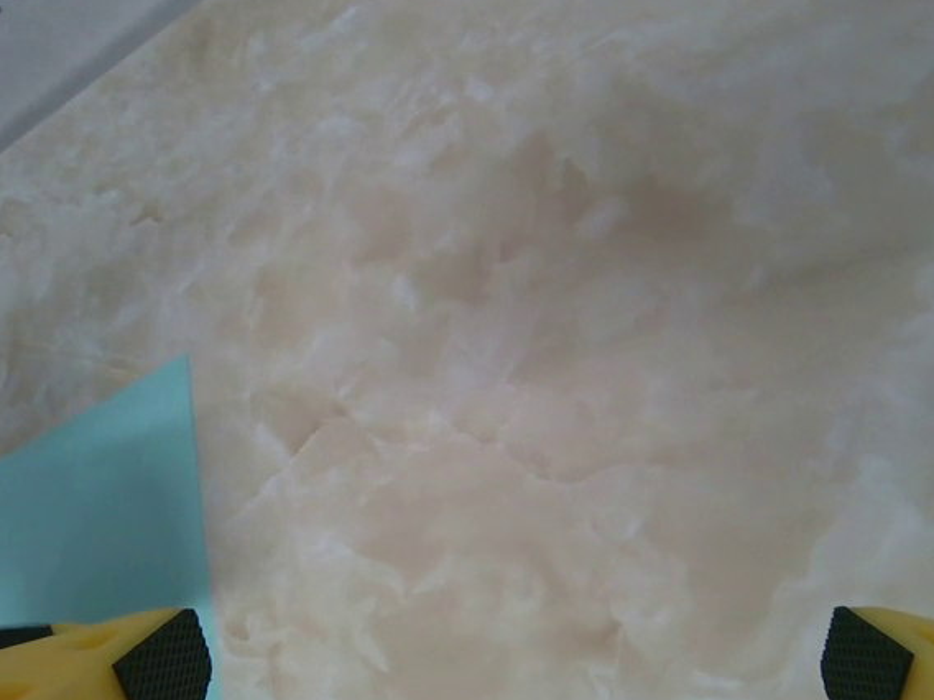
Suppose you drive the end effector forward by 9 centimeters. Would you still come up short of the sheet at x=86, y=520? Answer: Yes
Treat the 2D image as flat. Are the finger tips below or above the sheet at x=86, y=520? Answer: Below
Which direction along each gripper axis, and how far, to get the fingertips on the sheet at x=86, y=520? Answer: 8.4 inches left; 4.8 inches down; 7.6 inches forward
